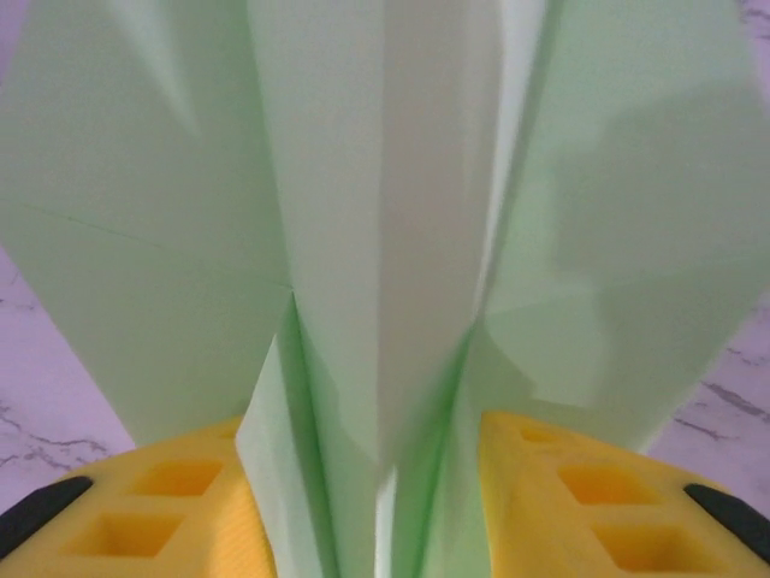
1. Describe the move, relative to the hand, that would put the fingertips at the paper plane at 397,217.
[1] 1 mm right; 44 mm up; 6 mm forward
[2] 1 mm right; 44 mm down; 6 mm forward
1
